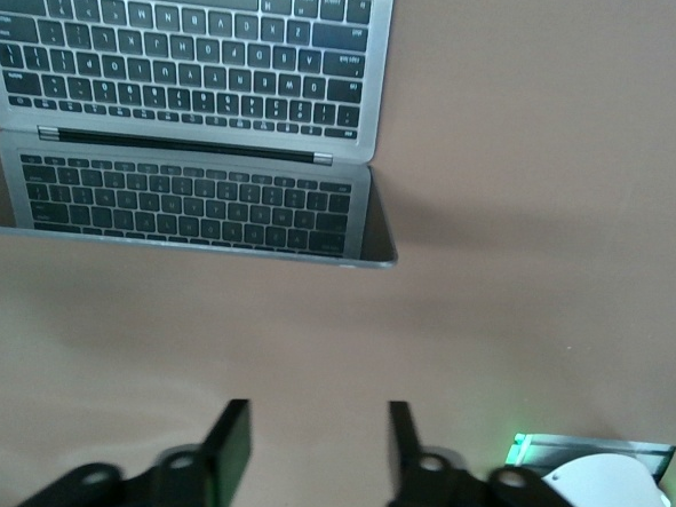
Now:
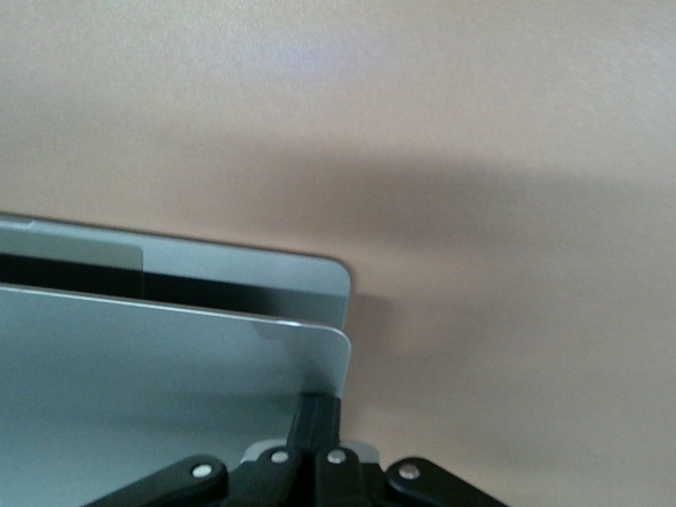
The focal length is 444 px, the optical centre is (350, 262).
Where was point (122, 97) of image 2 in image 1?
out of view
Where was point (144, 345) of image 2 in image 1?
out of view
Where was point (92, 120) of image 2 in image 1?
out of view
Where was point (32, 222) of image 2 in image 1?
out of view
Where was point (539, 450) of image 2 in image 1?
[542, 19]
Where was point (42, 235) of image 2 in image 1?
out of view
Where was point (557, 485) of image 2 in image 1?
[556, 55]
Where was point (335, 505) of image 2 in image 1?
on the gripper
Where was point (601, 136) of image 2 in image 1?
out of view
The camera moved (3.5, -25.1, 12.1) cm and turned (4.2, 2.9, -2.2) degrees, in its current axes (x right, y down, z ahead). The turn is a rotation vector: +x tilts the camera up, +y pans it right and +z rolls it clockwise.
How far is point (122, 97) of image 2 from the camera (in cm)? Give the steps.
In image 1: out of view, so can't triangulate
Depth ≈ 16.1 cm
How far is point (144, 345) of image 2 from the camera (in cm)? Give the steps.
In image 1: out of view, so can't triangulate
Depth ≈ 14.6 cm
